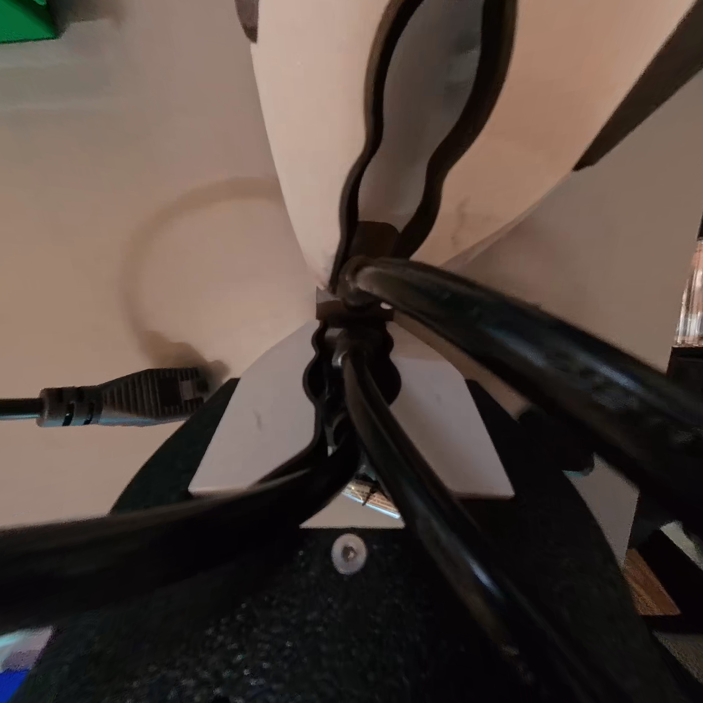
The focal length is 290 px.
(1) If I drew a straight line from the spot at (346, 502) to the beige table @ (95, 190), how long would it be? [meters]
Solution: 0.234
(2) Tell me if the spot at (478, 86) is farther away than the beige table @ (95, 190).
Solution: Nope.
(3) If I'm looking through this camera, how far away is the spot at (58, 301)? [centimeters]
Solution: 16.6
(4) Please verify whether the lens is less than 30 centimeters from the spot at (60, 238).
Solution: Yep.
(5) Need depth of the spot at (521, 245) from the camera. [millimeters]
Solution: 158
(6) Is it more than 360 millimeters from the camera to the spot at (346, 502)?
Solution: Nope.
